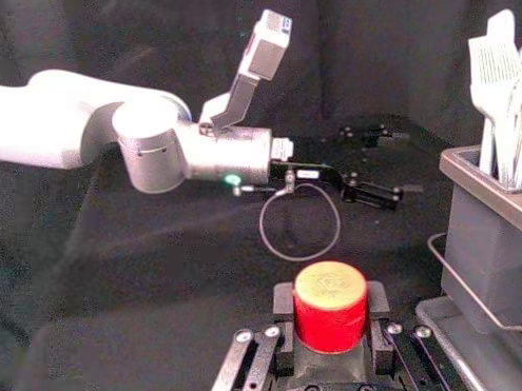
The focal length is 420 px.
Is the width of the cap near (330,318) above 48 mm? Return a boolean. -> false
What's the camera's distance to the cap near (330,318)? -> Around 12.8 cm.
